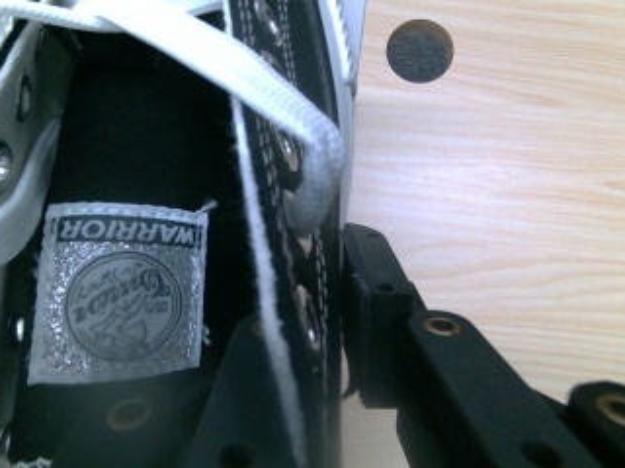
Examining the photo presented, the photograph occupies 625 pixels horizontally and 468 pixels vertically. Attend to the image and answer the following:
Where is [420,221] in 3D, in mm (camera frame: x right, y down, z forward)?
(77, -9, 307)

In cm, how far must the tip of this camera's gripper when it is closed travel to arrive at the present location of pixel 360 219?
19.9

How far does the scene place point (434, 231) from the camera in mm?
307

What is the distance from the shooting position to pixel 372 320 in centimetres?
8.1

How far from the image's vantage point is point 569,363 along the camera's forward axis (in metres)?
0.30

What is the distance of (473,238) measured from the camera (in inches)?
12.04

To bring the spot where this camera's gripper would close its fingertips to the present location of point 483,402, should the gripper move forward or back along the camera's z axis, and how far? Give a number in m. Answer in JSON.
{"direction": "back", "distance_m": 0.056}

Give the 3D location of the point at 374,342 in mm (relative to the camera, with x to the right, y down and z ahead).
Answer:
(12, 21, 81)

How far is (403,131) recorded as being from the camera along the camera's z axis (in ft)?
1.02

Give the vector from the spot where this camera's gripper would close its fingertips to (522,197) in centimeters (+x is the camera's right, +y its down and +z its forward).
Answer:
(14.5, -3.4, 19.4)

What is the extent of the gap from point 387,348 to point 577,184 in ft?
0.95

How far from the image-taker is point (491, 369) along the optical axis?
6.4 centimetres

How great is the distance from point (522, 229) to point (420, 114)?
0.358 ft

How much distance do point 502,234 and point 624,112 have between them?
122 mm

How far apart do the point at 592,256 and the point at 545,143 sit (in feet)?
0.28

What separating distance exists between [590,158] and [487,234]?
3.57 inches

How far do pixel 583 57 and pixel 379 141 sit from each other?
0.16 meters

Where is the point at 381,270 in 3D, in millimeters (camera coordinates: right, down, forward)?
(14, 8, 89)

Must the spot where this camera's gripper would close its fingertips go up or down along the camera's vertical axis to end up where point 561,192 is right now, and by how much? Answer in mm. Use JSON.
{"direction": "up", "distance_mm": 38}

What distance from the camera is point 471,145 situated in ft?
1.01

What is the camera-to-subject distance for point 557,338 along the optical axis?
0.991 feet

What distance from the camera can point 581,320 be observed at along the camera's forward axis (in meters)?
0.30
